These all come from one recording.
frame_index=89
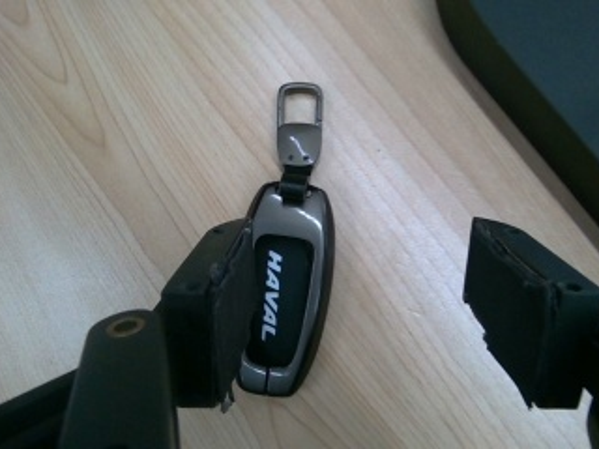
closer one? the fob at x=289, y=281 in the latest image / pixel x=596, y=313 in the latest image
Pixel x=596, y=313 in the latest image

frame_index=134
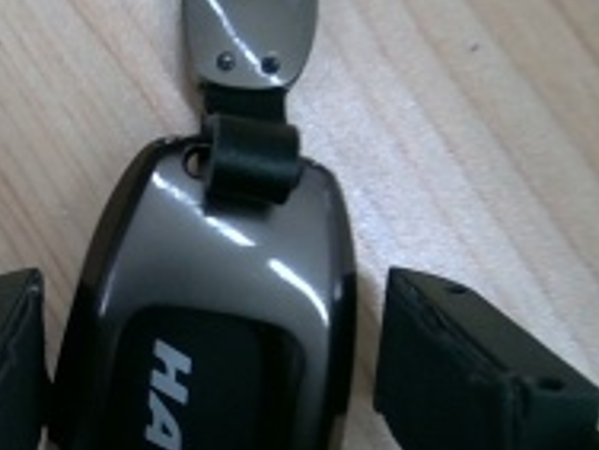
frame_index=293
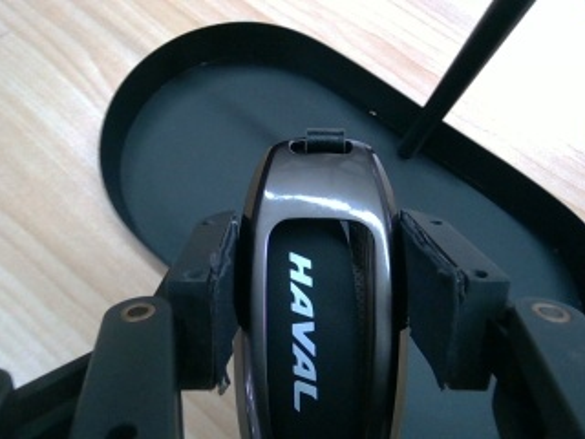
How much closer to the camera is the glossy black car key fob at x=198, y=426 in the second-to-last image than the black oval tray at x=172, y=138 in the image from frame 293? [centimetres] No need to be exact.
15 centimeters

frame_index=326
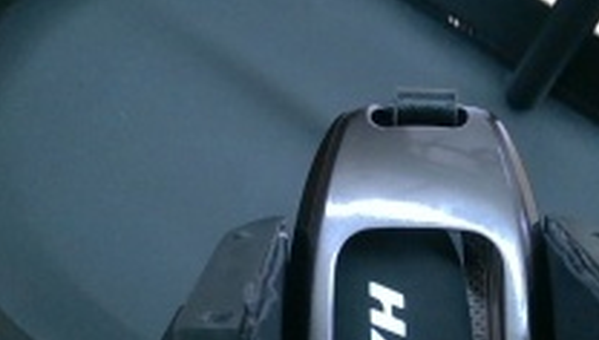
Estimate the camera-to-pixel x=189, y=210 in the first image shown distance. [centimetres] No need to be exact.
19 centimeters

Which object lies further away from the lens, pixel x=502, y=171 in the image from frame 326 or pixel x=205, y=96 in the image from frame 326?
Pixel x=205, y=96 in the image from frame 326

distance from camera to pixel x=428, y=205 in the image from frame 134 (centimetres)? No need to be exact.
12 centimeters

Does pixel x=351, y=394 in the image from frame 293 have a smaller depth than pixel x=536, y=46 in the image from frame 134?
Yes

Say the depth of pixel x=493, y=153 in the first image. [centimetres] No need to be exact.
19 centimeters

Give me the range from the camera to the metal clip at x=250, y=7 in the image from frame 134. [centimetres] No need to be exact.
11 centimeters

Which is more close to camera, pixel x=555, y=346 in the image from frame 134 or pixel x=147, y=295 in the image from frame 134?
Pixel x=147, y=295 in the image from frame 134

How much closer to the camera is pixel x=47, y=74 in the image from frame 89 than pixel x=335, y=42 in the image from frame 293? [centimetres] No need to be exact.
6 centimeters

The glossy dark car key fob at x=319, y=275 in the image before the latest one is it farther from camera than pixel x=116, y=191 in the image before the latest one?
No

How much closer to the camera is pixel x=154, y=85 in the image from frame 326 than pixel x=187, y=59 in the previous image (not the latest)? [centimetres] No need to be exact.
5 centimeters

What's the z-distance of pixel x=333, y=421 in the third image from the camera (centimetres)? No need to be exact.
8 centimeters

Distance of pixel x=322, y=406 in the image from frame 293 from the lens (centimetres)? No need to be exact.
8 centimeters

